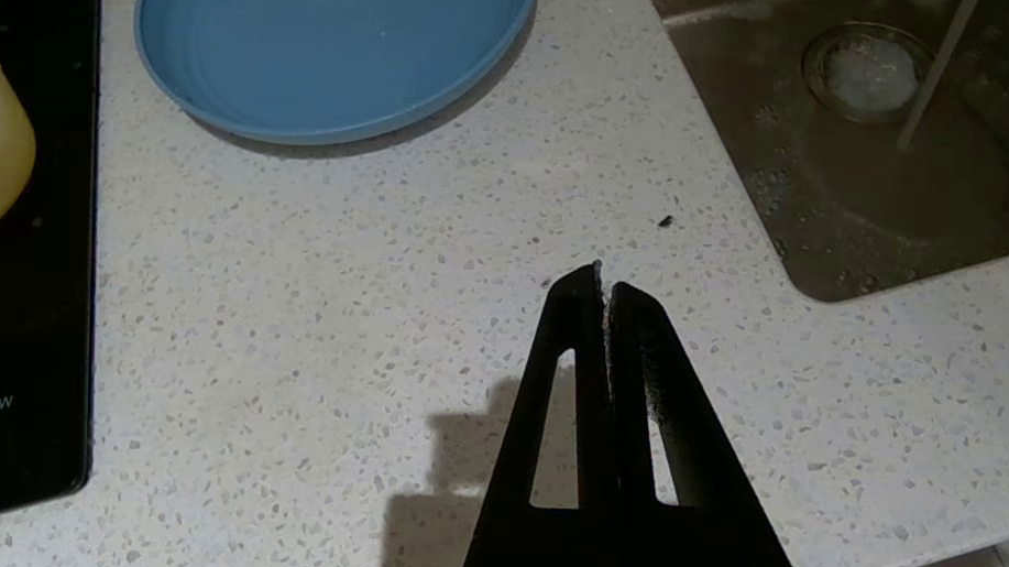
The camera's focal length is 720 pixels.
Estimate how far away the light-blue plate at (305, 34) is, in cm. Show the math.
Real size ≈ 18.7 cm
Edges: (134, 34), (522, 34)
Apparent size = 522 - 134 = 388 px
Depth = focal length × real size / apparent size = 720 × 18.7 / 388 = 34.7 cm
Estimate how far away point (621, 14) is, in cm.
37.1
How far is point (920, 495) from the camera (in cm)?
25.6
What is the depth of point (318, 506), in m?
0.270
